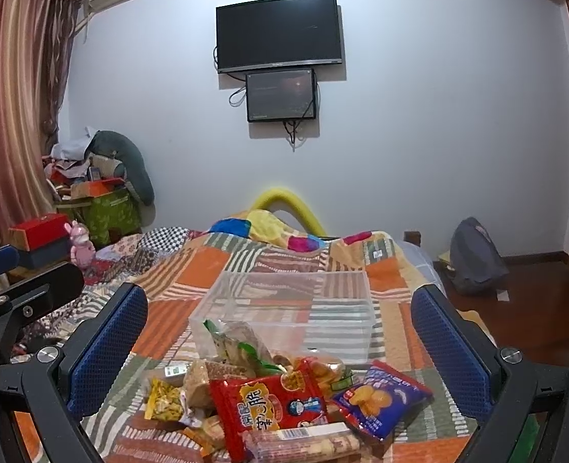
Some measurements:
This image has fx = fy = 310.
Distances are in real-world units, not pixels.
how far away is the point at column 348, row 31 from the point at column 456, row 368 Answer: 1.85 meters
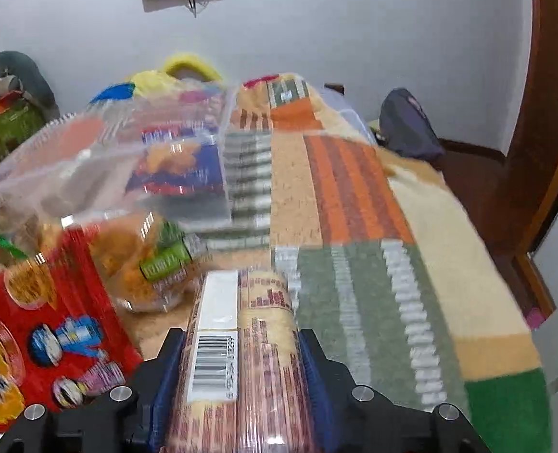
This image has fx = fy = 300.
how far away is the point at column 368, row 121 from the point at column 193, row 441 Answer: 1.79 meters
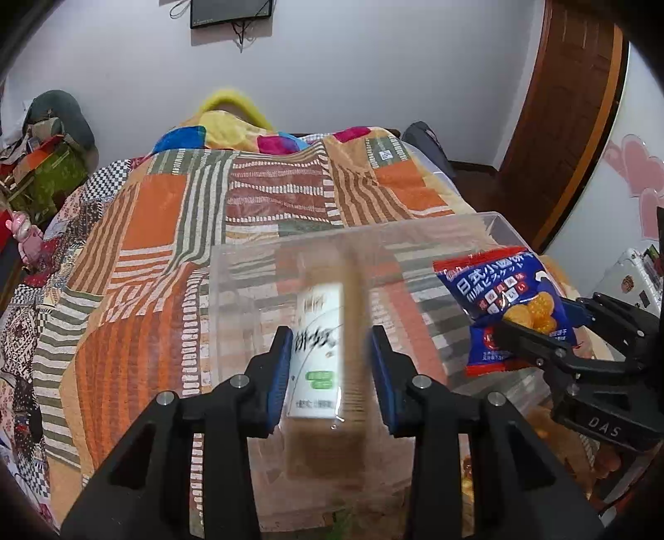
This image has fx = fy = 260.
how far away is the point at column 299, row 171 from the point at column 164, row 243 Answer: 0.28 meters
